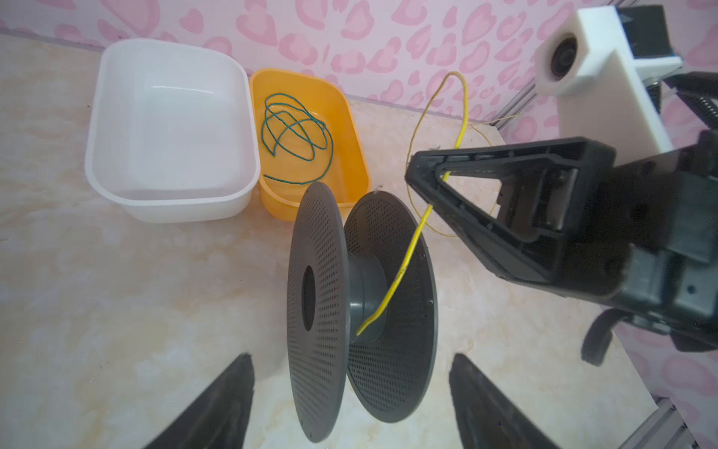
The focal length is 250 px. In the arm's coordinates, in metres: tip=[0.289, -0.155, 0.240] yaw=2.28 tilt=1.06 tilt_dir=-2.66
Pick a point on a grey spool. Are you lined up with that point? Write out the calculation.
Grey spool: pixel (337, 279)
Spot straight below the gripper: (267, 383)
Gap right in the image ≈ 0.012 m
Gap up in the image ≈ 0.051 m
Image right, in the arm's axes = (cos(yaw), sin(yaw)) = (cos(2.28), sin(2.28)) = (-0.651, 0.759)
Image up, in the arm's axes = (-sin(yaw), cos(yaw)) = (-0.759, -0.651)
Move = gap right × image right + gap up × image up = 0.012 × (-0.651, 0.759) + 0.051 × (-0.759, -0.651) = (-0.047, -0.024) m
New position = tip + move = (0.289, -0.155) + (-0.047, -0.024) = (0.242, -0.179) m
Length of the move = √((-0.047)² + (-0.024)²) = 0.053 m
Lined up (within 0.02 m)? 0.053 ≥ 0.02, so no
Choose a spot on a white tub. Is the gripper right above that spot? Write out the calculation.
White tub: pixel (173, 153)
Spot straight below the gripper: (267, 383)
Gap right in the image ≈ -0.169 m
Gap up in the image ≈ 0.257 m
Image right, in the arm's axes = (cos(yaw), sin(yaw)) = (cos(2.28), sin(2.28)) = (-0.651, 0.759)
Image up, in the arm's axes = (-sin(yaw), cos(yaw)) = (-0.759, -0.651)
Move = gap right × image right + gap up × image up = -0.169 × (-0.651, 0.759) + 0.257 × (-0.759, -0.651) = (-0.085, -0.296) m
New position = tip + move = (0.289, -0.155) + (-0.085, -0.296) = (0.204, -0.451) m
Length of the move = √((-0.085)² + (-0.296)²) = 0.308 m
Lined up (within 0.02 m)? 0.308 ≥ 0.02, so no
